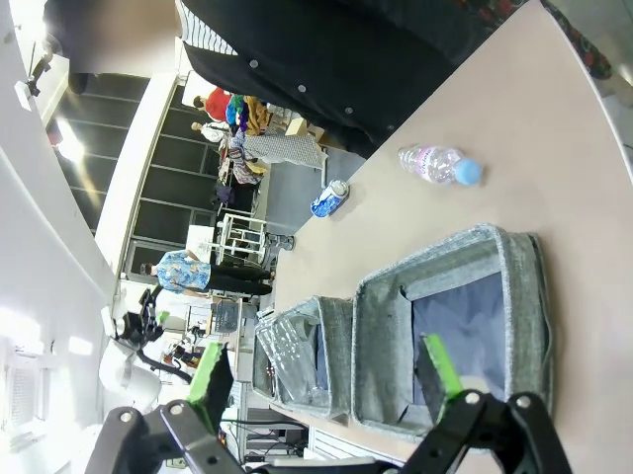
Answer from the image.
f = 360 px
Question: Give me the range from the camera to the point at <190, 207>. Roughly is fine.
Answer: The point at <190, 207> sits about 6.3 metres away.

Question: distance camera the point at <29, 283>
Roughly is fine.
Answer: Its depth is about 2.4 metres.

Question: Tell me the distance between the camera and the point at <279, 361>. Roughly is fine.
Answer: Around 0.8 metres.

